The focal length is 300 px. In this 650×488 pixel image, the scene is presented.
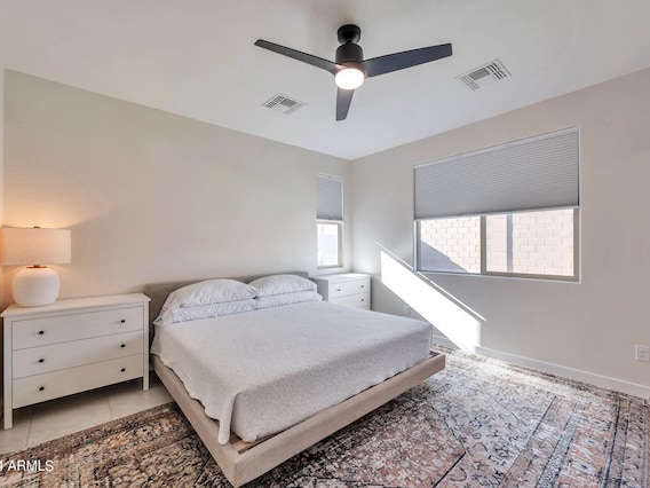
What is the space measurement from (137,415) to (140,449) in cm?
47

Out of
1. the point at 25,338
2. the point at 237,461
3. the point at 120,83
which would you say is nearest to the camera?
the point at 237,461

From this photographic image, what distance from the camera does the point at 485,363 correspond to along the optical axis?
3148 mm

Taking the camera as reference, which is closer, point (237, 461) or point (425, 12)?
point (237, 461)

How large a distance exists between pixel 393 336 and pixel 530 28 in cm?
231

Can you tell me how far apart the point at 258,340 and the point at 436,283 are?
246 centimetres

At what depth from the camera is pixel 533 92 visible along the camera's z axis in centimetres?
272

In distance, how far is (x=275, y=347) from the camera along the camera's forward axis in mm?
2104

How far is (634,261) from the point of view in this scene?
7.96 ft

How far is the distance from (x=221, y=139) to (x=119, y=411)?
2.78 m

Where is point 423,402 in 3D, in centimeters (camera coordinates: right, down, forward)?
(80, 128, 242)

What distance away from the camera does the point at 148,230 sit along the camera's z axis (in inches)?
122

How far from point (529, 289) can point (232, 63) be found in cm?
342

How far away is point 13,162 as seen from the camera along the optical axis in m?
2.54

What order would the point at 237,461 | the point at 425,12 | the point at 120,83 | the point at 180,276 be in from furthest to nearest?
1. the point at 180,276
2. the point at 120,83
3. the point at 425,12
4. the point at 237,461

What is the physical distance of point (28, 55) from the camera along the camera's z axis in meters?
2.34

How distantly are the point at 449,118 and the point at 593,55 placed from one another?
128cm

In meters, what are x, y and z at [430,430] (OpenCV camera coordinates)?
(0.73, 1.28, 2.06)

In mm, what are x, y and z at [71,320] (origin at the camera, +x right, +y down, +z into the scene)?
(-1893, 572, 2371)

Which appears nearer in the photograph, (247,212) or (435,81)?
(435,81)

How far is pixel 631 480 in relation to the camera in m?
1.56

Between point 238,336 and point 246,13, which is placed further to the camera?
point 238,336

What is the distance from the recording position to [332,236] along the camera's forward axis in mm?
4815
